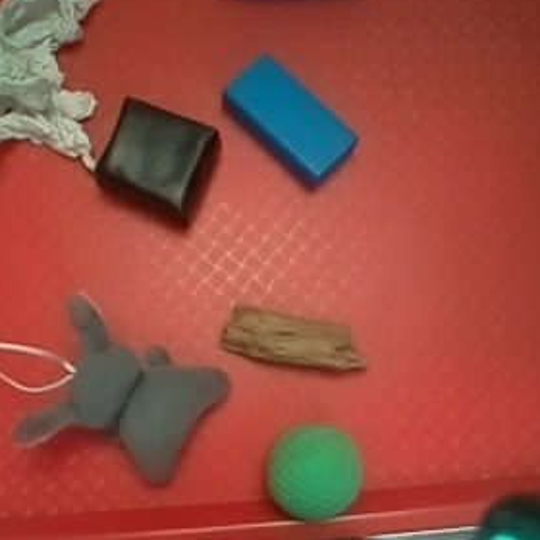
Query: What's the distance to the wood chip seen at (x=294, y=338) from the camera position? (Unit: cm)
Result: 28.3
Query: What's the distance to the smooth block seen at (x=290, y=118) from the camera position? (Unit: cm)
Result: 29.1
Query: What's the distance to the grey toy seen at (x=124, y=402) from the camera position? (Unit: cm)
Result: 26.4
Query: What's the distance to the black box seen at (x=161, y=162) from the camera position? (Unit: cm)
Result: 28.0
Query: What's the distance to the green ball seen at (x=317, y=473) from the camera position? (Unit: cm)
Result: 26.4
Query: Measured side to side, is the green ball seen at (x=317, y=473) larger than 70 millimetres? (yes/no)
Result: no
